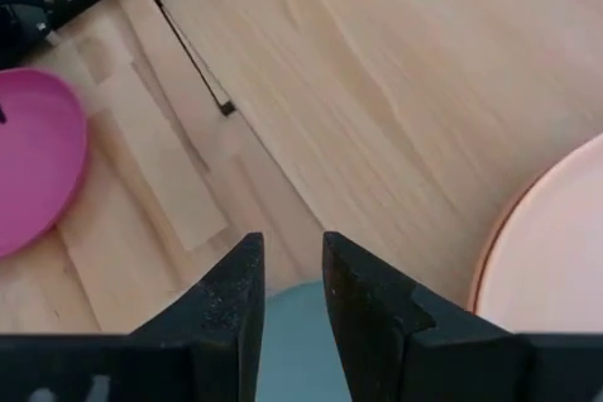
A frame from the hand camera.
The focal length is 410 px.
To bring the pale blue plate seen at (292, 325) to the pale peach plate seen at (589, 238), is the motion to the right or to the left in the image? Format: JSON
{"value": "right"}
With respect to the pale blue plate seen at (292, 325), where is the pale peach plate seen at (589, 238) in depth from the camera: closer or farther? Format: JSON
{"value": "closer"}
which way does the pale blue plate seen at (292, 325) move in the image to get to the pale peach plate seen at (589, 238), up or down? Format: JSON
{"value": "up"}
